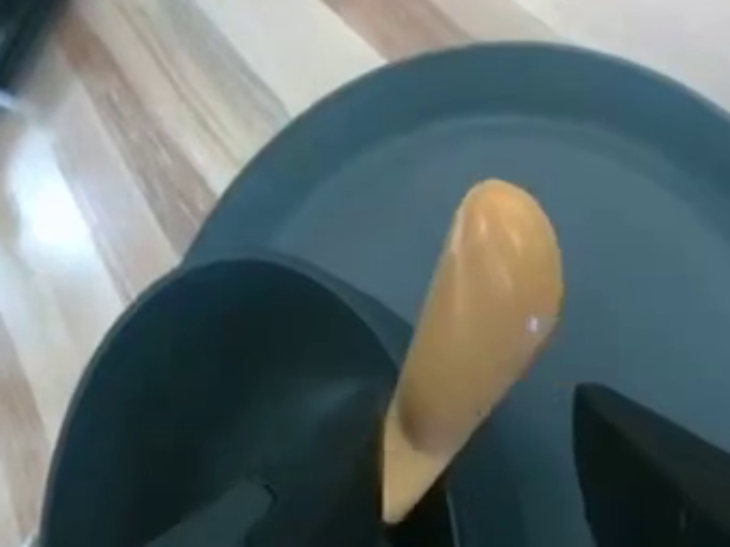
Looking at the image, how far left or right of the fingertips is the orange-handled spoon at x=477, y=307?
left by 0.3 cm
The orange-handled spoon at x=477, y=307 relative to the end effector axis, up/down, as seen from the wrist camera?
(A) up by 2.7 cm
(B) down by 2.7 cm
A
